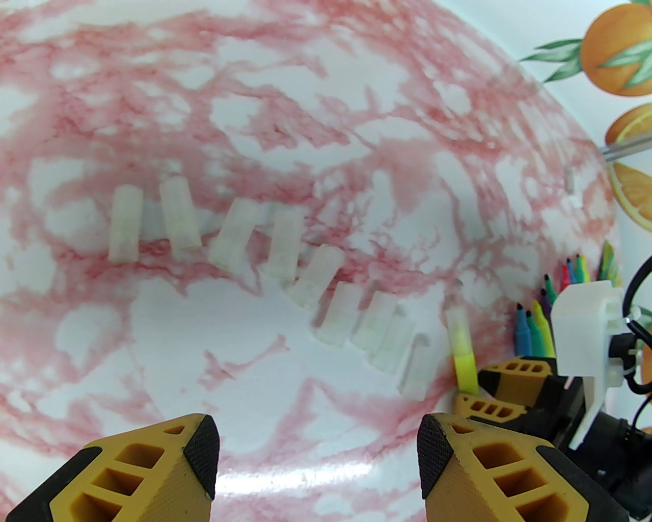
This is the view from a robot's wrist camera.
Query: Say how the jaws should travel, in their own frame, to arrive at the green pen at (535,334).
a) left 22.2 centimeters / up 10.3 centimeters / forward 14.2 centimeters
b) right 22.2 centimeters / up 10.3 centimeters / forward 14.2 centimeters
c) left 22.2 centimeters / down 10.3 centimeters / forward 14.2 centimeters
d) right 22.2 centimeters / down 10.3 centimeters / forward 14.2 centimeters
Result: d
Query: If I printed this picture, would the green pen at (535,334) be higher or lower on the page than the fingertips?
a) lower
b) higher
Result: b
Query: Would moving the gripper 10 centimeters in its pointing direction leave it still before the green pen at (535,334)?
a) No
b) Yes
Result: b
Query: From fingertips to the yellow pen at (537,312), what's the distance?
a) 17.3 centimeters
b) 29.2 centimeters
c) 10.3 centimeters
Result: b
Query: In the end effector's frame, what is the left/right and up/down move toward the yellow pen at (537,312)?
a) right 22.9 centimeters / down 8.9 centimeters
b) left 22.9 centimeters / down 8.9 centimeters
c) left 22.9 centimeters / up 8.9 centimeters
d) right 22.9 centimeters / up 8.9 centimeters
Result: a
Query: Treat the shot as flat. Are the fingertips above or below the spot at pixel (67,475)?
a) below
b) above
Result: b
